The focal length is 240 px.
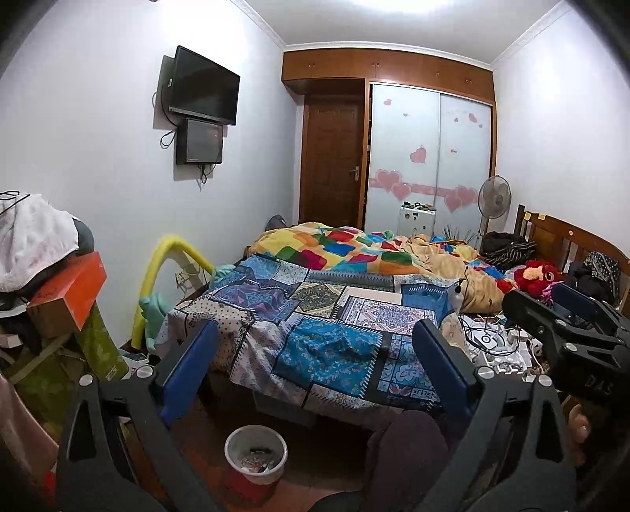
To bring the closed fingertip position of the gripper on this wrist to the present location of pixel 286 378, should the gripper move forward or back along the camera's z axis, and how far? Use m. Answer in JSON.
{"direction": "forward", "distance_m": 0.457}

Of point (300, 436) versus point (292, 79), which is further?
point (292, 79)

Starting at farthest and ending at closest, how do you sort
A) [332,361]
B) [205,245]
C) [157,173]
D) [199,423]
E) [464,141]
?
[464,141] → [205,245] → [157,173] → [199,423] → [332,361]

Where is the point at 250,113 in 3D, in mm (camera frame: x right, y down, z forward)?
(-596, -1293, 1895)

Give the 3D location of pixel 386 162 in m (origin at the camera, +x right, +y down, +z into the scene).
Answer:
(0.761, -0.987, 2.388)

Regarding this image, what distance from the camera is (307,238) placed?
1.29m

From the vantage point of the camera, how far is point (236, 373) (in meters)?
0.57

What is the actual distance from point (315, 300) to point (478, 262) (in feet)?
3.48

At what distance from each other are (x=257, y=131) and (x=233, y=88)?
67.3 centimetres

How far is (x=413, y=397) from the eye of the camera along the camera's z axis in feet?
1.70

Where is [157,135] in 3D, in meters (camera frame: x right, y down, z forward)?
(-0.867, -0.652, 1.001)

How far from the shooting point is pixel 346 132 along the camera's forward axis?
2942mm

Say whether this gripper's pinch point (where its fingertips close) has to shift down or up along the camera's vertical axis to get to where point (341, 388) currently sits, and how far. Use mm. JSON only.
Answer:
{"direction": "down", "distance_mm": 316}

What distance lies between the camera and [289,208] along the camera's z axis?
3.31 meters

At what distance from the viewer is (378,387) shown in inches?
21.60

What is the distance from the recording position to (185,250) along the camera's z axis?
1.34 m

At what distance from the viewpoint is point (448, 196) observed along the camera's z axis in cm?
233.6

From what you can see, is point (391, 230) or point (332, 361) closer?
point (332, 361)

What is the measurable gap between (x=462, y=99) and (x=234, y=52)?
7.807 feet

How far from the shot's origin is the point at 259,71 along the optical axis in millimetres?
1826

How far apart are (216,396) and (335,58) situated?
317.5cm

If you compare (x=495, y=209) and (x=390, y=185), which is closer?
(x=495, y=209)

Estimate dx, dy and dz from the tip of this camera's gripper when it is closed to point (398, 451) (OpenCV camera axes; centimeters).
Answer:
(14.8, 31.7, 17.3)

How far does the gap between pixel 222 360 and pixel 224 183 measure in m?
1.49

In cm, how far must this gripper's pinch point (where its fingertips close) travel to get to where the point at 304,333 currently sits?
55.2

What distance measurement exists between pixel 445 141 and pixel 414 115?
1.424ft

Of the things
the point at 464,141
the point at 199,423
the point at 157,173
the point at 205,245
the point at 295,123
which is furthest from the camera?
the point at 295,123
